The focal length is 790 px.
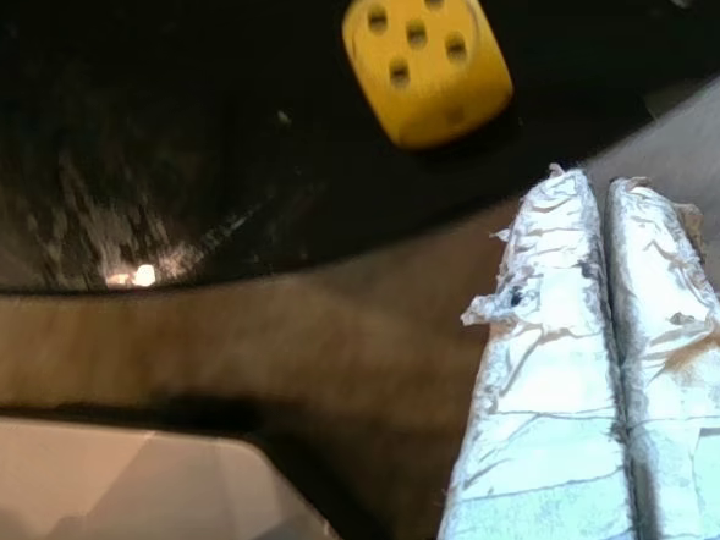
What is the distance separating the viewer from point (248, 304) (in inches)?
32.49

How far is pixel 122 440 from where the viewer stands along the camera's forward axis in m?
0.562

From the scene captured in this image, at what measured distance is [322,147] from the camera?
0.343 m

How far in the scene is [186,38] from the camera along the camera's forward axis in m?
0.368

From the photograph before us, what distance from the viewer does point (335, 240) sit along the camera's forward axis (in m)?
0.336

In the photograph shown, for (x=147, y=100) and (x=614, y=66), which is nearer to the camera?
(x=614, y=66)

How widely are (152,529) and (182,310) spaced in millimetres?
322

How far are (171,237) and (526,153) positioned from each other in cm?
15.4

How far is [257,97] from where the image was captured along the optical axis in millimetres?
354

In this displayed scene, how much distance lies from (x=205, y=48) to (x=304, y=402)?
19.12 inches

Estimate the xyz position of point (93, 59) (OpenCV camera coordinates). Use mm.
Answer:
(-116, -94, 379)

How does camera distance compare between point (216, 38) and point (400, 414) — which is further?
point (400, 414)

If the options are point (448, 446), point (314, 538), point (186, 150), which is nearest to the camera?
point (186, 150)

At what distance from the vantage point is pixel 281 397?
801 millimetres

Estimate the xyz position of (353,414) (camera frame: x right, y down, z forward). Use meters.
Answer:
(-0.004, 0.139, 0.779)

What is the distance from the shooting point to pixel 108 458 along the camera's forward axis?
1.853 feet

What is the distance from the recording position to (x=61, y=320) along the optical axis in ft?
2.874

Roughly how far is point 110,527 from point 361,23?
40.4cm

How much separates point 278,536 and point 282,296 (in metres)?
0.323

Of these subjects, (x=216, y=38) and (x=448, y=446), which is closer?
(x=216, y=38)

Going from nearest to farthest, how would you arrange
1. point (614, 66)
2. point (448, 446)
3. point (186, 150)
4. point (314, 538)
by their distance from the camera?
point (614, 66) < point (186, 150) < point (314, 538) < point (448, 446)

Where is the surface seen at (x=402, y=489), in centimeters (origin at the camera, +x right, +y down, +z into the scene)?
(4.2, 20.8, 75.8)

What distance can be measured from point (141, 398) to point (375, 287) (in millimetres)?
258
